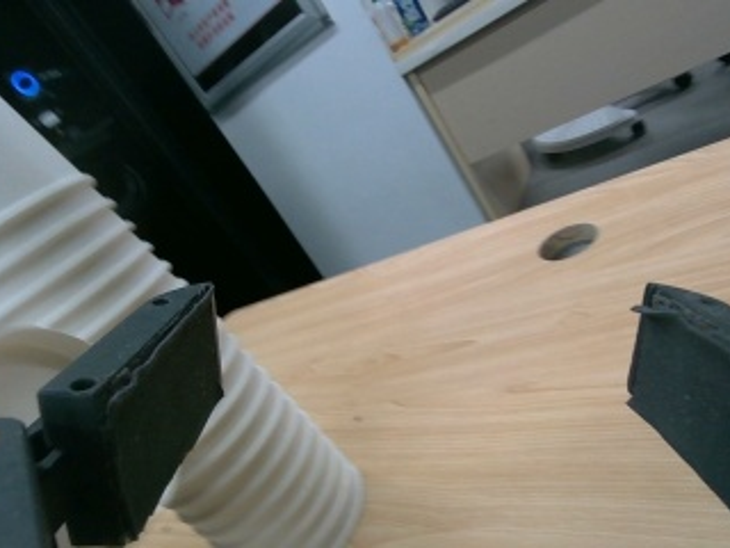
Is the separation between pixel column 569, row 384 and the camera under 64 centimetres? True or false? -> true
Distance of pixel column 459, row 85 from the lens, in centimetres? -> 148.0 centimetres
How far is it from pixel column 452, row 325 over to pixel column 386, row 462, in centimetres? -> 13.0 centimetres
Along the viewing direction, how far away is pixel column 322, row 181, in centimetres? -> 186.9 centimetres
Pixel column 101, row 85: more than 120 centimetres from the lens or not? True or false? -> true
